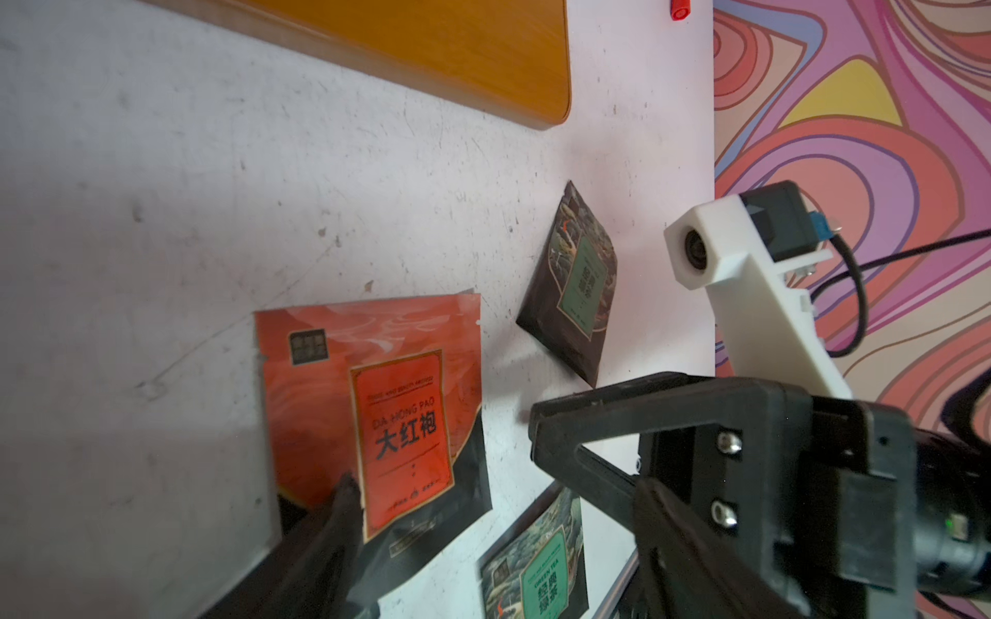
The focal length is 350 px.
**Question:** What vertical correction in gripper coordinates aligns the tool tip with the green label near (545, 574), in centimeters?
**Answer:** 11.0 cm down.

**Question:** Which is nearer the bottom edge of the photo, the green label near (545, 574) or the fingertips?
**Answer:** The green label near (545, 574).

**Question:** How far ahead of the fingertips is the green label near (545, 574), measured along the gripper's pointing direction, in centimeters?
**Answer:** Roughly 3.8 cm.

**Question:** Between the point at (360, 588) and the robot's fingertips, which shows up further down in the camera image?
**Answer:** The point at (360, 588).

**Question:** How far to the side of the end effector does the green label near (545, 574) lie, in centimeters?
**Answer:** 2.5 cm to the right.

